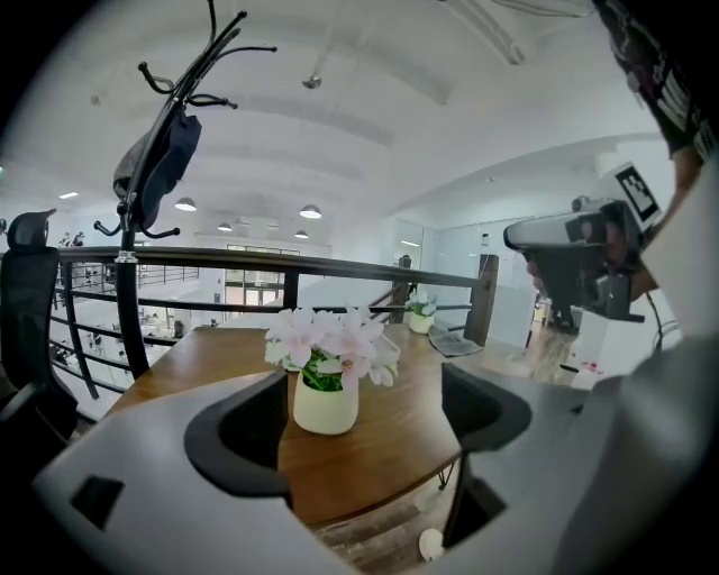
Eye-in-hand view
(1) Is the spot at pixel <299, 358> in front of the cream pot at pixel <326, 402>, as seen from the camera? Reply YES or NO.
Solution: YES.
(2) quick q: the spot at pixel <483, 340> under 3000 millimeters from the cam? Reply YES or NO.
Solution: YES.
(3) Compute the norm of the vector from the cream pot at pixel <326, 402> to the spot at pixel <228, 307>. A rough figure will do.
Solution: Roughly 64 centimeters.
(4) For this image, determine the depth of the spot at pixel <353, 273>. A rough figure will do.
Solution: 78 centimeters.
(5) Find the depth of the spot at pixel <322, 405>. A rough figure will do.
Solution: The depth is 19 centimeters.
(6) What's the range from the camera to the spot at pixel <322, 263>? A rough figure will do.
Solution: It's about 71 centimeters away.
